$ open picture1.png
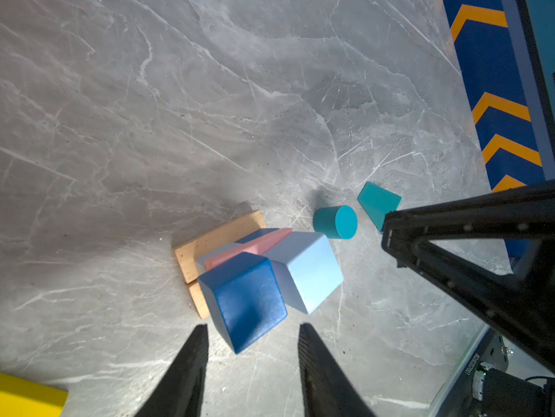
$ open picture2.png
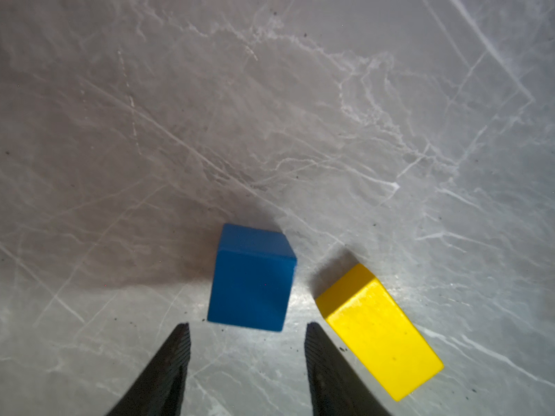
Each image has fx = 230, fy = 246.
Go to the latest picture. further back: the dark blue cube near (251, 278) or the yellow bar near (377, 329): the yellow bar
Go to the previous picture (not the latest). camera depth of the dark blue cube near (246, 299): 105 mm
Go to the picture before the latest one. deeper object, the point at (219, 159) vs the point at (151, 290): the point at (219, 159)
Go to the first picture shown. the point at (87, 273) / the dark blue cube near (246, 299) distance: 115 mm
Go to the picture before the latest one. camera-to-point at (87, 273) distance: 141 mm
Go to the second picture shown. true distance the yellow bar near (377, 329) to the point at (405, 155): 78 mm
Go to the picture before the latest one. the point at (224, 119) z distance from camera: 199 mm
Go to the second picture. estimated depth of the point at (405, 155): 118 mm
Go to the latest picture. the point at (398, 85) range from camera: 111 mm
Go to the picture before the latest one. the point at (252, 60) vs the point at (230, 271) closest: the point at (230, 271)
